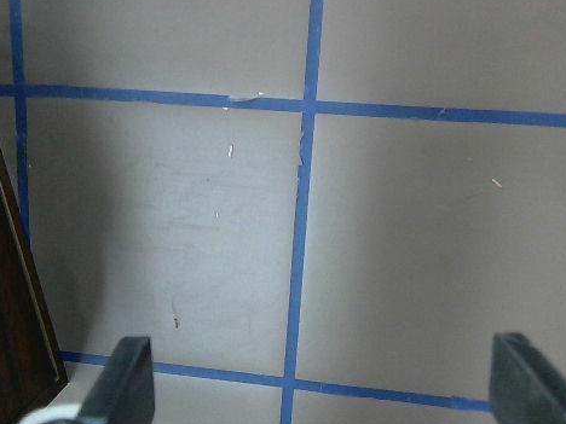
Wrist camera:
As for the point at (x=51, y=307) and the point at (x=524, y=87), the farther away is the point at (x=51, y=307).
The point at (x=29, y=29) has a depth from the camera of 444mm.
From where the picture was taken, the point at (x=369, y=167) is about 434mm away.
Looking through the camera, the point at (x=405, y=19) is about 408mm away.
